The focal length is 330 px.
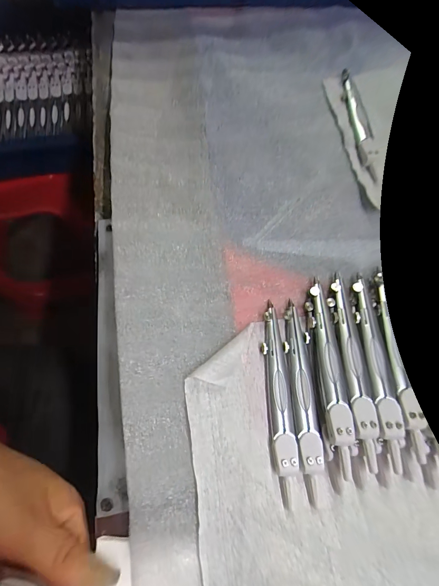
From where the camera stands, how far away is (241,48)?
32.7cm

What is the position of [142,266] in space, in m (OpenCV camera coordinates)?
(-0.054, -0.018, 0.232)

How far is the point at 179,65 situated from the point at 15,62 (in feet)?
1.06

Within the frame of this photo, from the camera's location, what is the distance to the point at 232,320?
0.775 feet

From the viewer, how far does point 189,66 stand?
0.32m

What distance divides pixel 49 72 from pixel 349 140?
1.505ft

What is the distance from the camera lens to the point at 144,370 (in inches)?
7.99

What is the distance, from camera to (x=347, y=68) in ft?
1.04

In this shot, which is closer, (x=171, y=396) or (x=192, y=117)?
(x=171, y=396)

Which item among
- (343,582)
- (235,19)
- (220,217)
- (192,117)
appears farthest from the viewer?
(235,19)

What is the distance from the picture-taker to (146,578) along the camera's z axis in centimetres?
18.6

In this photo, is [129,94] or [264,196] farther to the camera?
[129,94]

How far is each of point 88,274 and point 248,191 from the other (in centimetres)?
62.9

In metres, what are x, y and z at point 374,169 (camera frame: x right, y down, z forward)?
(0.132, -0.104, 0.280)

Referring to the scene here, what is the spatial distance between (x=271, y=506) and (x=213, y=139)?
284 millimetres

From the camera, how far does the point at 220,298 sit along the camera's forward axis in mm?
239

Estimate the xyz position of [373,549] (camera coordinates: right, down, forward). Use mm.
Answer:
(92, 153, 197)

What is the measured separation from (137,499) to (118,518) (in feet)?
0.11

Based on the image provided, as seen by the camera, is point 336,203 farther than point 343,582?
Yes

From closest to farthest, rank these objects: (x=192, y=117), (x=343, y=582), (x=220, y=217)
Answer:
(x=343, y=582) → (x=220, y=217) → (x=192, y=117)

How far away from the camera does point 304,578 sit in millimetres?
192

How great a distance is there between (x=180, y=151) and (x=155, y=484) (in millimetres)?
254

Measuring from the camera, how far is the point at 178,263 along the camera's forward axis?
24.3 centimetres
